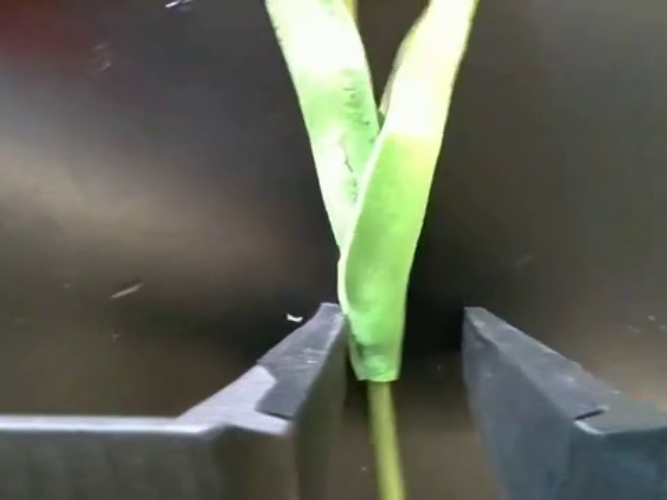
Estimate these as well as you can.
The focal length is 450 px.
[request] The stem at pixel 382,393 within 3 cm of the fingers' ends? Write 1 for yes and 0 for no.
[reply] 1
